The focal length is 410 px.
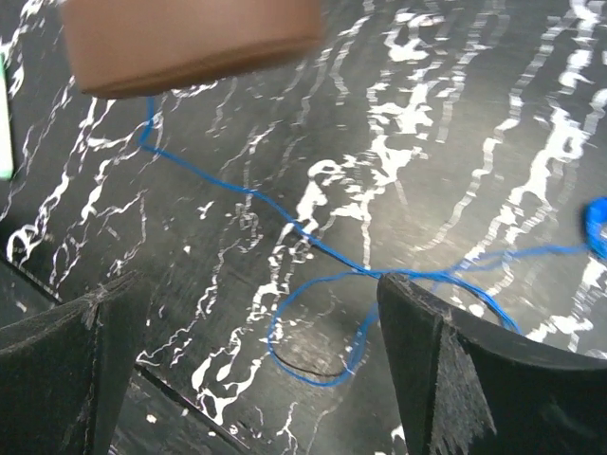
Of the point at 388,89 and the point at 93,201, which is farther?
the point at 93,201

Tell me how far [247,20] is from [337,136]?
0.222m

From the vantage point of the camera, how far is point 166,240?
328 millimetres

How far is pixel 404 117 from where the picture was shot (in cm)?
31.4

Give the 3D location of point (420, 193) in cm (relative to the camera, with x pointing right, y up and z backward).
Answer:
(8.5, 2.5, -30.6)

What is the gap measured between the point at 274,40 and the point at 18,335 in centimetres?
9.2

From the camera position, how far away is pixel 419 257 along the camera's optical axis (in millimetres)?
301

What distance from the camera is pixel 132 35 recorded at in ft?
0.341

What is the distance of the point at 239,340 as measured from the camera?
0.311 meters

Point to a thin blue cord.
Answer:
(334,253)

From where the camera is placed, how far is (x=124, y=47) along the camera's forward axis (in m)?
0.106

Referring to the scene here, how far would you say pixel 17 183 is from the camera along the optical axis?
1.159 ft

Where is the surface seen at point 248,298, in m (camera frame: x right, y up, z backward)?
(-0.042, -0.054, -0.314)

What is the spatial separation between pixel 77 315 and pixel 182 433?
257 millimetres

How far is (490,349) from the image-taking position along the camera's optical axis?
0.077 m

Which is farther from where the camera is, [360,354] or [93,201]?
[93,201]
